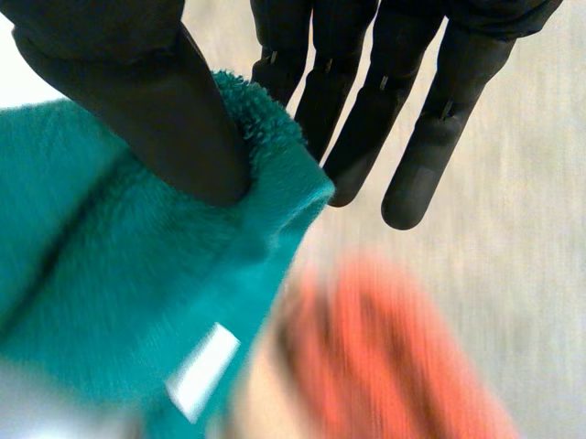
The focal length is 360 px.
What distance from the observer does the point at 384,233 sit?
556 mm

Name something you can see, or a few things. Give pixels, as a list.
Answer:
- small white label (201, 369)

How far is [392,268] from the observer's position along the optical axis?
55.7cm

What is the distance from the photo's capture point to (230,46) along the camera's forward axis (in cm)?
57.2

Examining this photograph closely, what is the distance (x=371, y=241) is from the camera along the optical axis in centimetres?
56.3
